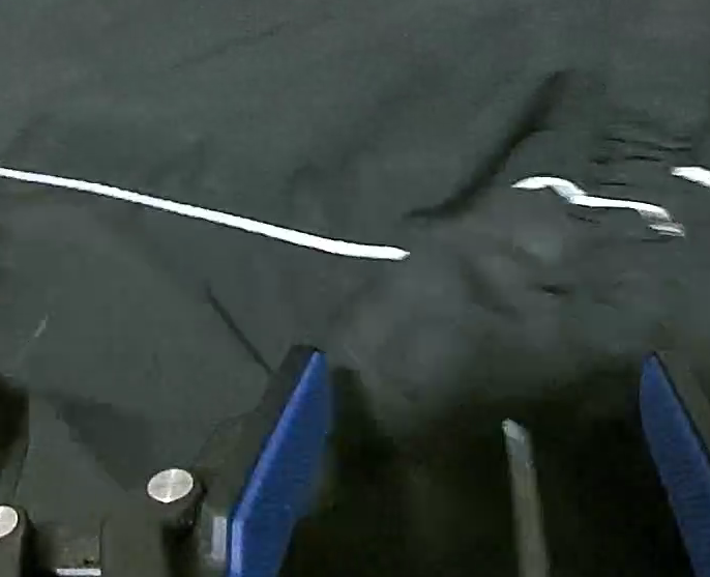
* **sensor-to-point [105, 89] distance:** 9.4 inches
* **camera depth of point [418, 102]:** 8.2 inches
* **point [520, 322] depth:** 6.6 inches
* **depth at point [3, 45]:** 10.4 inches
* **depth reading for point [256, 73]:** 8.9 inches
